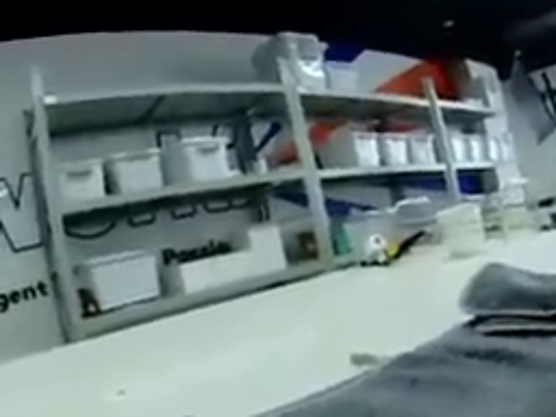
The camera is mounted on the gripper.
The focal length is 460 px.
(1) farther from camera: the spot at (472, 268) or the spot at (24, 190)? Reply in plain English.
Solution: The more distant is the spot at (24, 190).
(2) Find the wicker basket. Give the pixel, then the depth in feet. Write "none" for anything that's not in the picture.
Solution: none
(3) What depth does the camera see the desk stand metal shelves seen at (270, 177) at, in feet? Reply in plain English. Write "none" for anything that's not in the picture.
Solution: About 9 ft.
